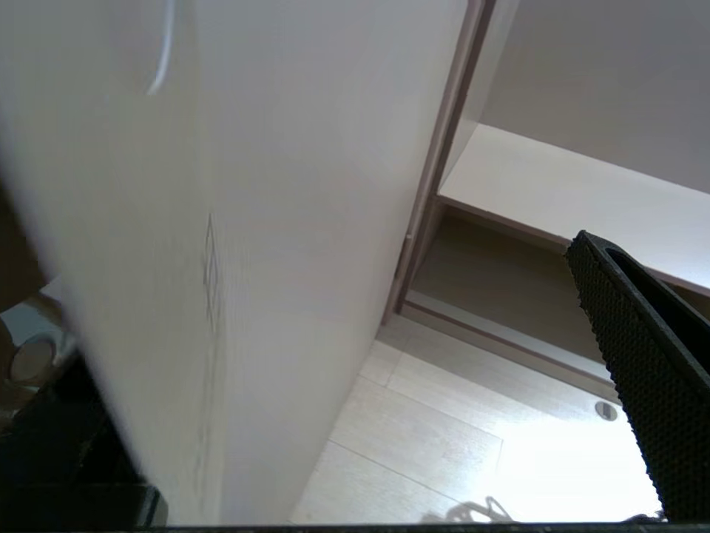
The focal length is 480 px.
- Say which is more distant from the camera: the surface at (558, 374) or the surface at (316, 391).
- The surface at (558, 374)
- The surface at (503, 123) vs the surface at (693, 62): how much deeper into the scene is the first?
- 0.8 ft
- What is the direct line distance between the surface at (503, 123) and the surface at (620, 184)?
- 1.2 ft
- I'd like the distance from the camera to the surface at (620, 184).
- 4.2 ft
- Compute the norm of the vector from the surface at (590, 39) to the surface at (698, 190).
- 1.6 ft
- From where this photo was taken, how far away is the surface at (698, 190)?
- 4.2 ft
